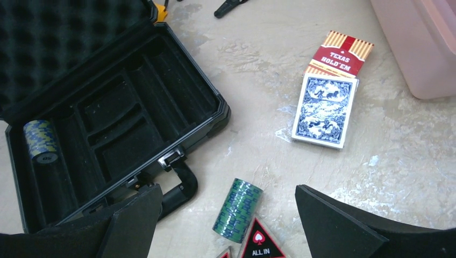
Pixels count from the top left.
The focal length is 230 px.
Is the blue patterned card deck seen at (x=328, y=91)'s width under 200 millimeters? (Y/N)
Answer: Y
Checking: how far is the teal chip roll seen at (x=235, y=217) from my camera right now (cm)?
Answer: 27.1 centimeters
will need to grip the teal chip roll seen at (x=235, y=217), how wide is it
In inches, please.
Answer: 1.5 inches
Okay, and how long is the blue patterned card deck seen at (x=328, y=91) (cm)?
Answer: 8.9 centimeters
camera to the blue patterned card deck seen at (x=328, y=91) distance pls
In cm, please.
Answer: 29.9 centimeters
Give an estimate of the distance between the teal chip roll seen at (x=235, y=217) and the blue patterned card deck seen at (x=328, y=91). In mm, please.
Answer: 195 millimeters
